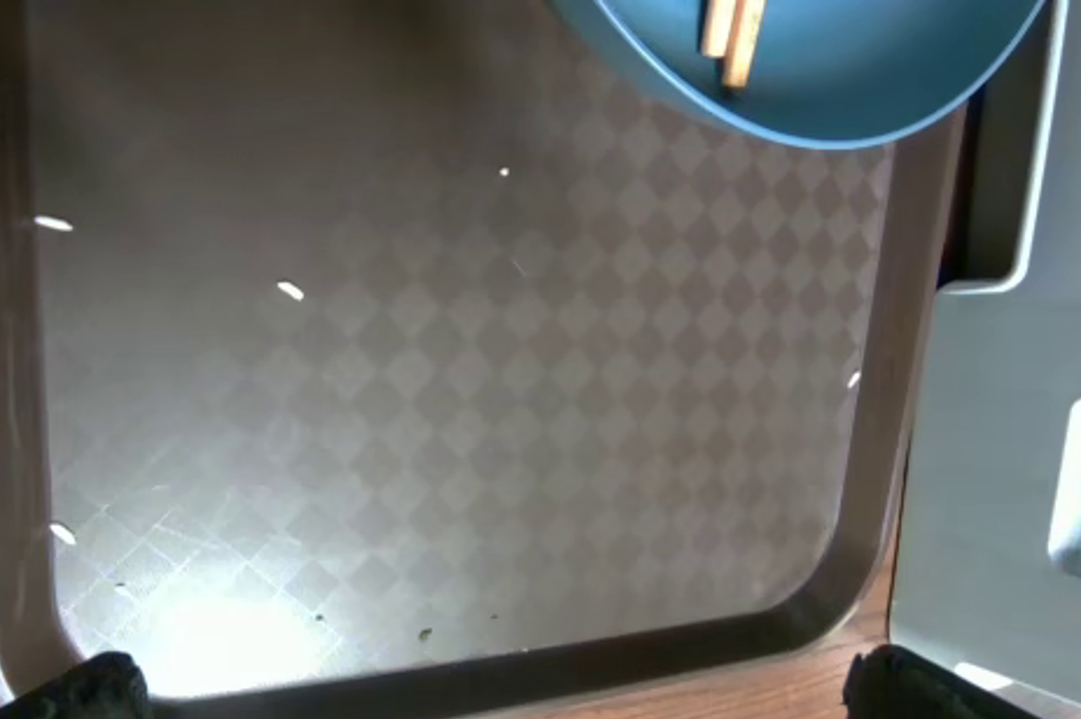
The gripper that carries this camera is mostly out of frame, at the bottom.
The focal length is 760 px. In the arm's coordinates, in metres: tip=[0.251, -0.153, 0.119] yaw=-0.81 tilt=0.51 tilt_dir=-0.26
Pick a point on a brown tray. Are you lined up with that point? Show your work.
Brown tray: at (484, 482)
Spot straight below the gripper: (292, 459)
Error right in the image ≈ 0.058 m
Error up in the image ≈ -0.012 m
Image right, in the arm's axes = (cos(yaw), sin(yaw)) = (cos(-0.81), sin(-0.81)) = (0.689, -0.724)
Image up, in the arm's axes = (-sin(yaw), cos(yaw)) = (0.724, 0.689)
Move = error right × image right + error up × image up = 0.058 × (0.689, -0.724) + (-0.012) × (0.724, 0.689) = (0.031, -0.050) m
Goal = tip + move = (0.251, -0.153) + (0.031, -0.050) = (0.282, -0.203) m
Length of the move = √(0.031² + (-0.050)²) = 0.059 m
Lined up (within 0.02 m)? 0.059 ≥ 0.02, so no
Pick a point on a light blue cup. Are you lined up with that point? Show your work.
Light blue cup: at (869, 66)
Spot straight below the gripper: (292, 459)
Error right in the image ≈ 0.173 m
Error up in the image ≈ 0.115 m
Image right, in the arm's axes = (cos(yaw), sin(yaw)) = (cos(-0.81), sin(-0.81)) = (0.689, -0.724)
Image up, in the arm's axes = (-sin(yaw), cos(yaw)) = (0.724, 0.689)
Move = error right × image right + error up × image up = 0.173 × (0.689, -0.724) + 0.115 × (0.724, 0.689) = (0.202, -0.046) m
Goal = tip + move = (0.251, -0.153) + (0.202, -0.046) = (0.453, -0.199) m
Length of the move = √(0.202² + (-0.046)²) = 0.207 m
Lined up (within 0.02 m)? 0.207 ≥ 0.02, so no
